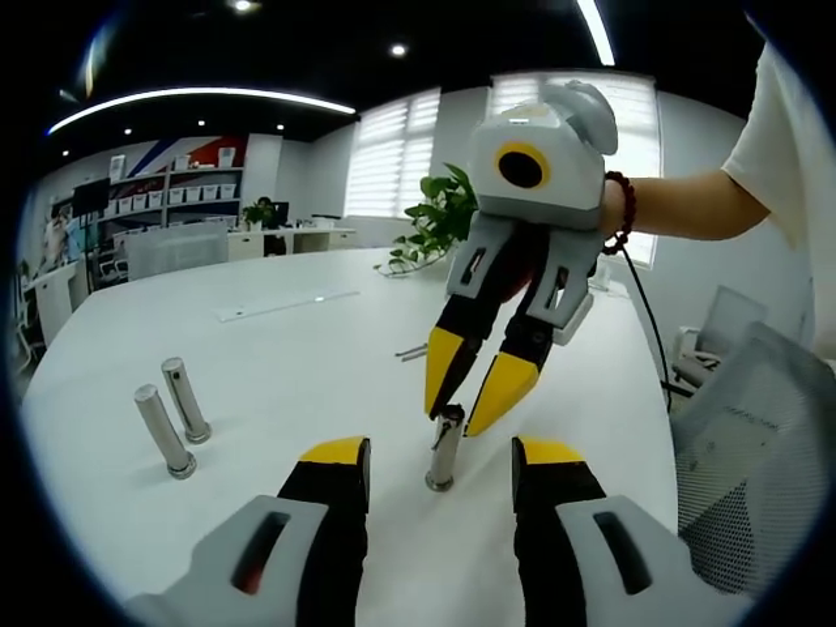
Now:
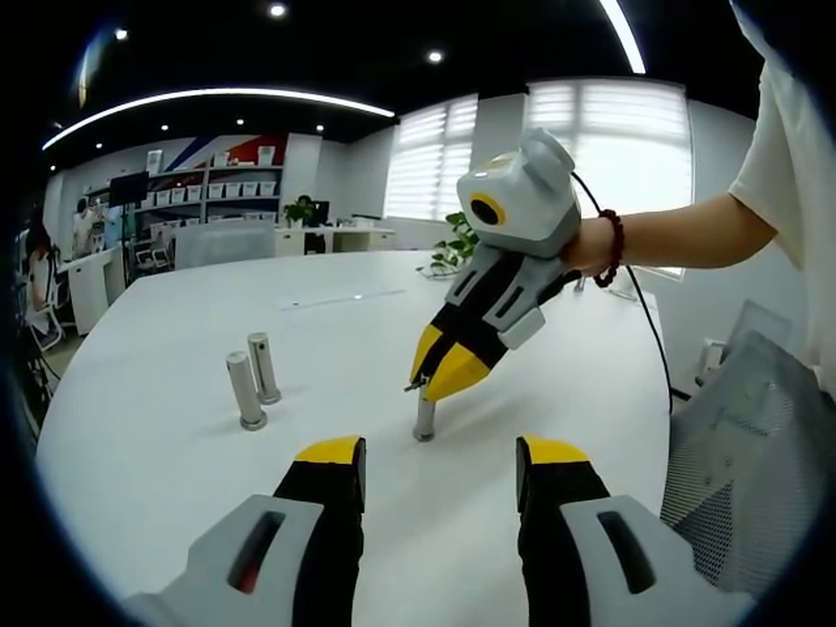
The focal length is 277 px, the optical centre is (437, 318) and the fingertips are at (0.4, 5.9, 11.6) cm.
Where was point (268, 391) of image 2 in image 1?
[195, 427]
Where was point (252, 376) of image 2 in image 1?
[169, 414]
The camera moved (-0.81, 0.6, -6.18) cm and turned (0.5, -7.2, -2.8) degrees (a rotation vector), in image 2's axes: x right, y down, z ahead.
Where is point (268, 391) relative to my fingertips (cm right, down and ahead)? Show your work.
Same point in image 1: (195, 427)
Lens distortion: too large to triangulate
Estimated depth ≈ 21.6 cm
Right of the camera ≈ -15.7 cm
Down from the camera ≈ 6.7 cm
From the fingertips = (right, down, depth) − fingertips = (-15.7, 6.7, 21.6) − (0.4, 5.9, 11.6) = (-16.1, 0.8, 10.0) cm
If I closed now, would that point be between the fingertips? no
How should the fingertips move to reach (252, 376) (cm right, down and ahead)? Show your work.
Same point in image 1: (169, 414)
Lens distortion: too large to triangulate
Estimated depth ≈ 18.5 cm
Right of the camera ≈ -15.0 cm
Down from the camera ≈ 4.7 cm
From the fingertips = (right, down, depth) − fingertips = (-15.0, 4.7, 18.5) − (0.4, 5.9, 11.6) = (-15.4, -1.2, 6.9) cm
If I closed now, would that point be between the fingertips? no
